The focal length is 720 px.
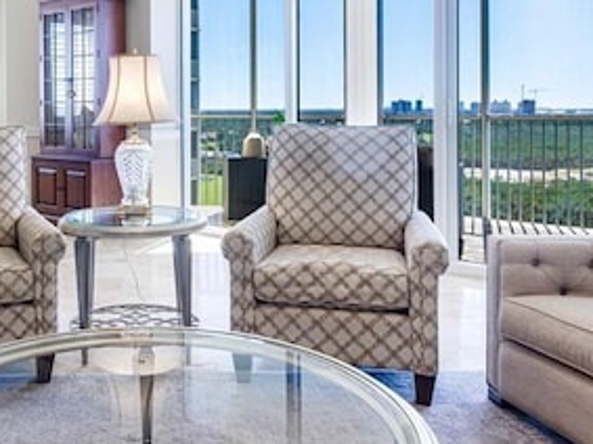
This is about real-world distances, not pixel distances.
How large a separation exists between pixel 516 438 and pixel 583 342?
0.43 metres

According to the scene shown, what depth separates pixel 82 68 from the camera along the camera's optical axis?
233 inches

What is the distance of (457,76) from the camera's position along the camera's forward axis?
15.7 feet

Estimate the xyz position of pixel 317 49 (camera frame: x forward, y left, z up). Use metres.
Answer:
(5.70, -0.15, 1.35)

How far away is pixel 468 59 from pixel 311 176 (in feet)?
6.88

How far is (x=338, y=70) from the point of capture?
18.8ft

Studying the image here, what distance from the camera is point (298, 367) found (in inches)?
78.6

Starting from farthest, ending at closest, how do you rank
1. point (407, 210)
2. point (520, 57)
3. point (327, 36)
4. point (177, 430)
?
point (327, 36)
point (520, 57)
point (407, 210)
point (177, 430)

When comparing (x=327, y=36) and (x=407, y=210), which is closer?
(x=407, y=210)

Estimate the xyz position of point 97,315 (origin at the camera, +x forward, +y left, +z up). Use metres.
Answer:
(3.40, 0.95, -0.45)

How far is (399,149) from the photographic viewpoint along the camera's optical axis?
3.20 meters

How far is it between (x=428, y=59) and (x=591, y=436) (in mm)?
3241

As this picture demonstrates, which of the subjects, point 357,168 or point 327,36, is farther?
point 327,36

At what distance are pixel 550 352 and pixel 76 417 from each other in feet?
4.65

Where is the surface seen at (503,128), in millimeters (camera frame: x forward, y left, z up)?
(4938, -1288, 610)

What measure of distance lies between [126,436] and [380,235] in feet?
4.93

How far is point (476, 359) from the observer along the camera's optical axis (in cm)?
324

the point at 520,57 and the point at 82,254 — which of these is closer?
the point at 82,254

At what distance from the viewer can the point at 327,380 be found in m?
1.91

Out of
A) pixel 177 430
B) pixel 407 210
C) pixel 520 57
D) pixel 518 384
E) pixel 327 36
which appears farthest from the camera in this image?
pixel 327 36

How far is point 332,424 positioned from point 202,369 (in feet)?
1.28

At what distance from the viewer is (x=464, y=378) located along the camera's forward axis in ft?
9.85

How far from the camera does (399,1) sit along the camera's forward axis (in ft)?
17.6
